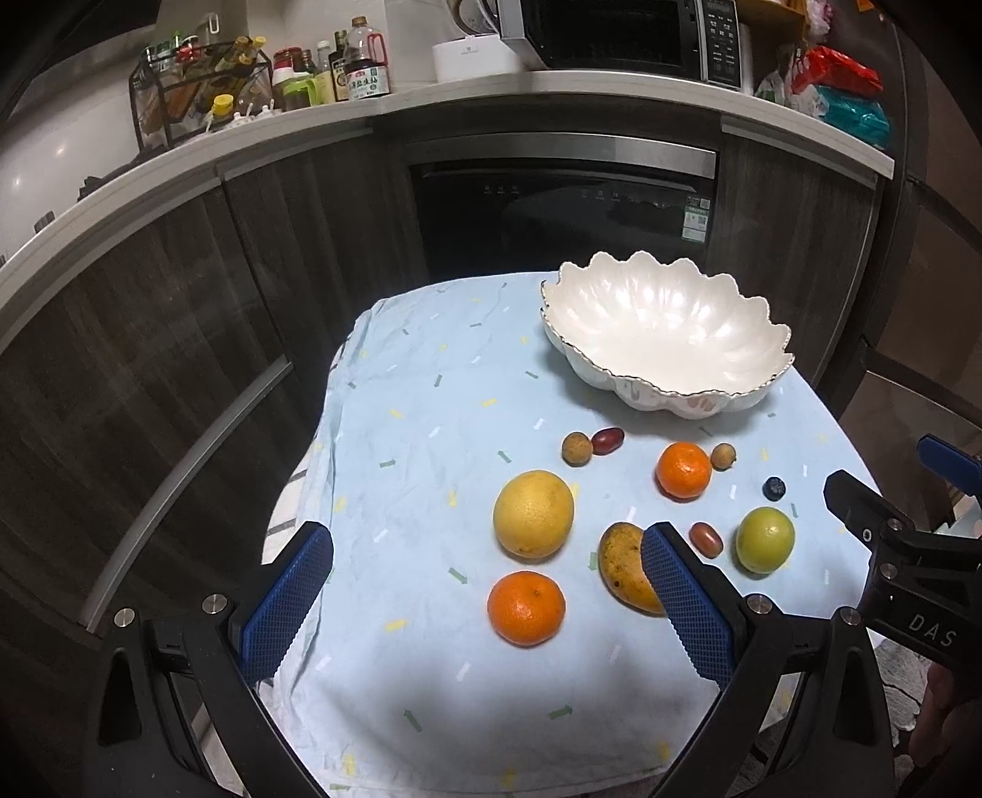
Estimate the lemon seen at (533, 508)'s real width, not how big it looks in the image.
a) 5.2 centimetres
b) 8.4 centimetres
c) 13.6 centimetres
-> a
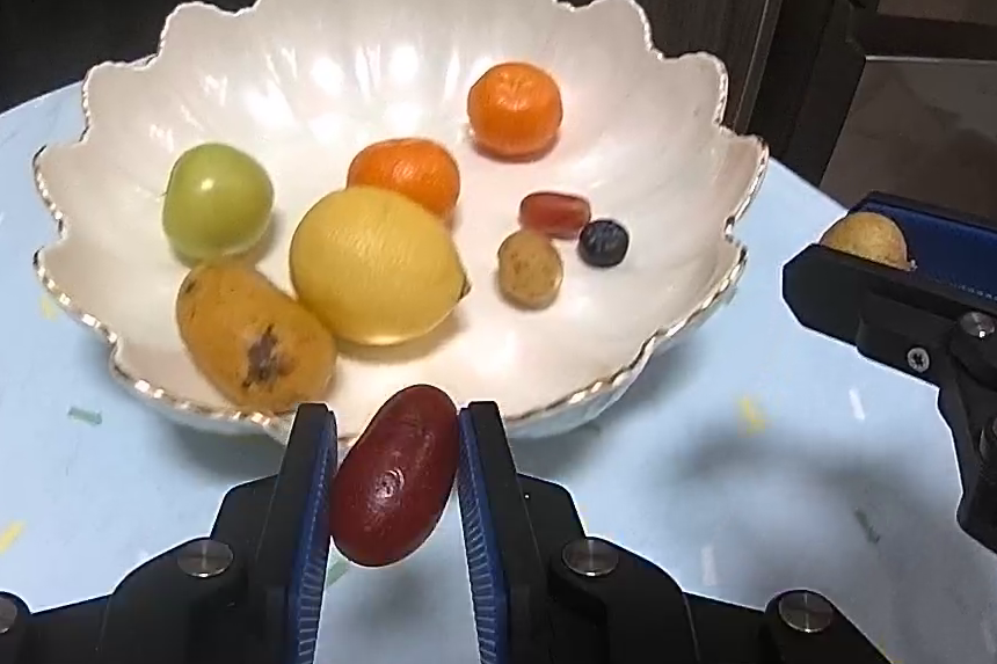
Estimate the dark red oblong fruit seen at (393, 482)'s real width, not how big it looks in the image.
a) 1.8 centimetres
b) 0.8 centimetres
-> a
